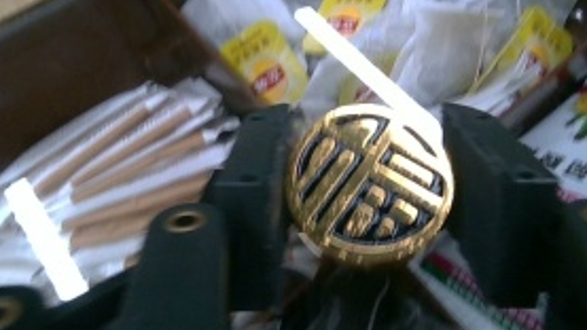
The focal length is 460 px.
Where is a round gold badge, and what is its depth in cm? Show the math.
Location: (367, 176)
Edges: (299, 142), (435, 233)
Apparent span = √((435 − 299)² + (233 − 142)²) = 164 px
Real span ≈ 3.1 cm
Depth = focal length × real span ÷ apparent span = 460 × 3.1 ÷ 164 = 8.7 cm
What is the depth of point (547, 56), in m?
0.169
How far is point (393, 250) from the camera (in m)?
0.081
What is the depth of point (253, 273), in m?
0.074
